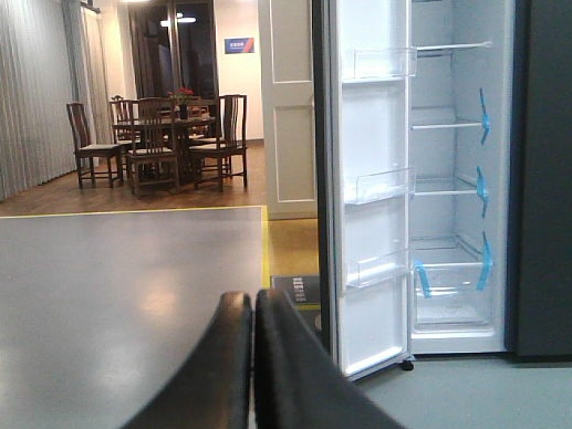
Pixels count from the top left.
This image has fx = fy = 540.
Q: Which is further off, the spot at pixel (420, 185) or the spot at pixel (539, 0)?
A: the spot at pixel (420, 185)
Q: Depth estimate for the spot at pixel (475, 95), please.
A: 2.13 m
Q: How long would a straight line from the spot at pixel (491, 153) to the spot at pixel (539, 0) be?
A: 0.52 m
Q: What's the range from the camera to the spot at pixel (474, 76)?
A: 2.13 m
